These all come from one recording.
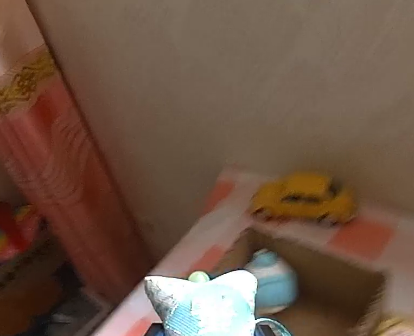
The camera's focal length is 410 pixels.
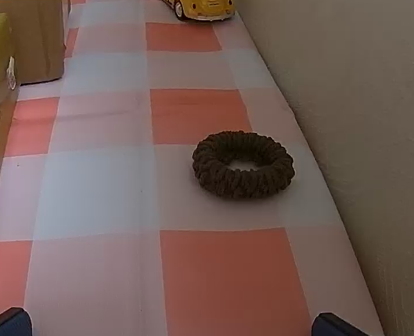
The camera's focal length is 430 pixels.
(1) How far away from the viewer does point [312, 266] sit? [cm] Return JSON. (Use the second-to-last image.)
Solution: {"answer_cm": 32.1}
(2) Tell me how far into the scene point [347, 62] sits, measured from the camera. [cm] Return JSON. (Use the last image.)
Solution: {"answer_cm": 19.9}
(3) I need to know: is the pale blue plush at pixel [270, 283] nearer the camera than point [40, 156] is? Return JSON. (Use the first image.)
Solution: {"answer": true}
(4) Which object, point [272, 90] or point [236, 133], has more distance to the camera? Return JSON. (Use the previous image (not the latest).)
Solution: {"answer": "point [236, 133]"}
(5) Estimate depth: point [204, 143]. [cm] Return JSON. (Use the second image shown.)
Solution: {"answer_cm": 21.0}
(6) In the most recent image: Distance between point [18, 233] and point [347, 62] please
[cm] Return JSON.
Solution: {"answer_cm": 17.2}
